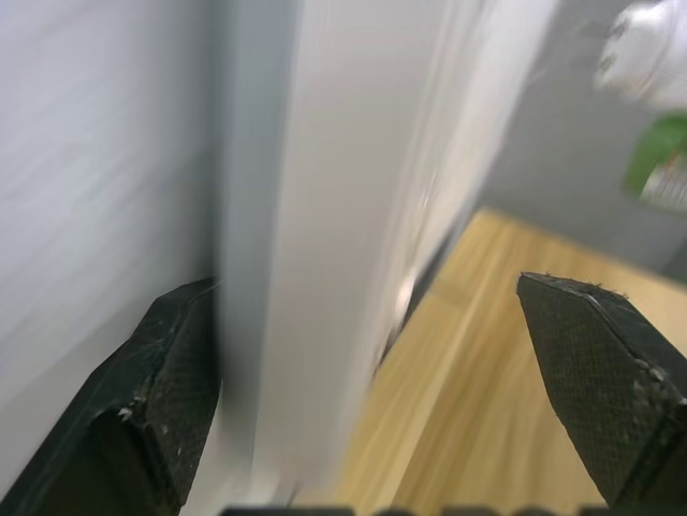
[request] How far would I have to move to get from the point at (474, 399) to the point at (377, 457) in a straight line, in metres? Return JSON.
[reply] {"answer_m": 0.105}
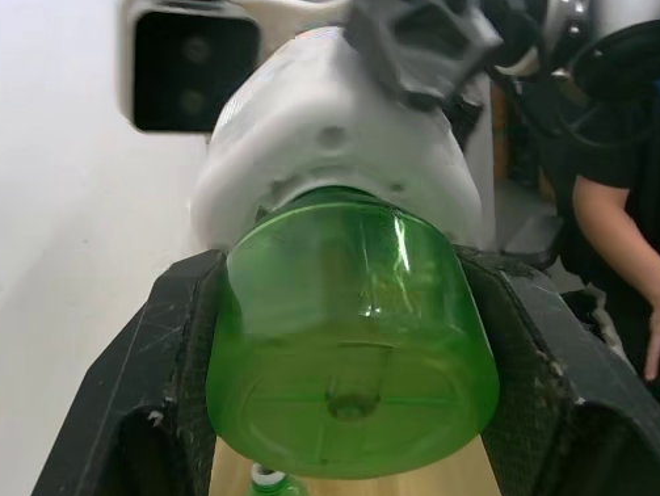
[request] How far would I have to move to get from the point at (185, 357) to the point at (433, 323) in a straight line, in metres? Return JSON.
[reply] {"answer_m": 0.033}
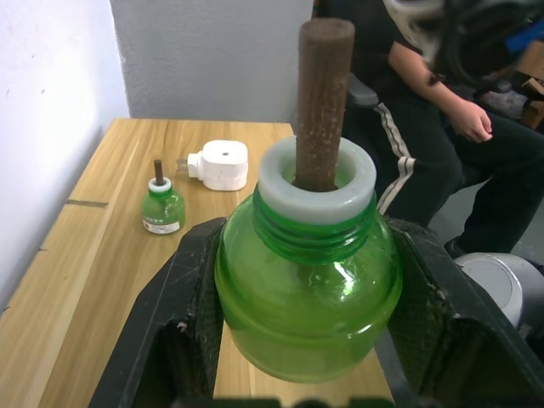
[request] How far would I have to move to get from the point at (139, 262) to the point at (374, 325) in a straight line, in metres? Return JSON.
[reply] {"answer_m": 0.274}
